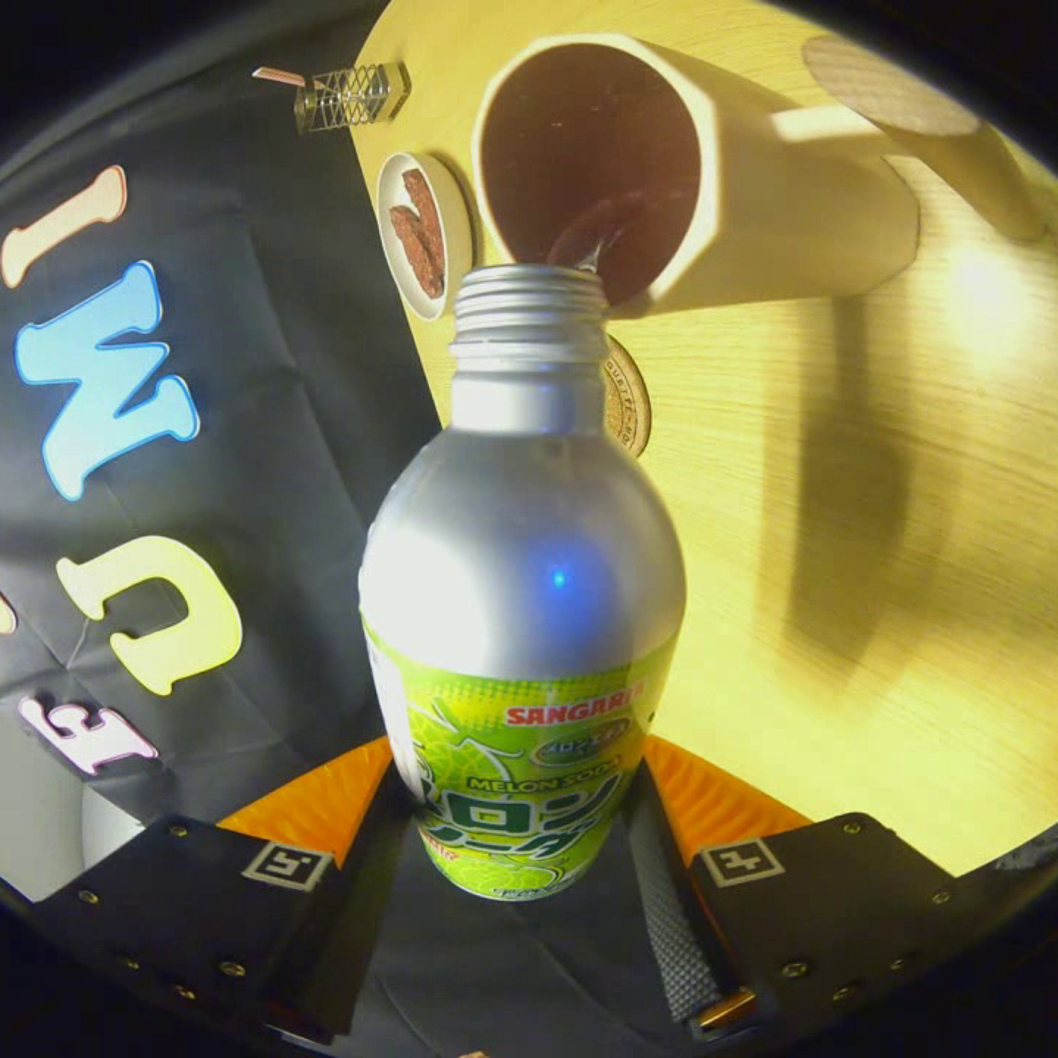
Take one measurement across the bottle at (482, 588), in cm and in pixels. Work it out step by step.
Actual size ≈ 5.9 cm
Edges: (362, 613), (679, 549)
Size in the image = √((679 − 362)² + (613 − 549)²) = 323 px
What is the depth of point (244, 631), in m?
0.69
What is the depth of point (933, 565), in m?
0.14
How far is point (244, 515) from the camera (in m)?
0.63
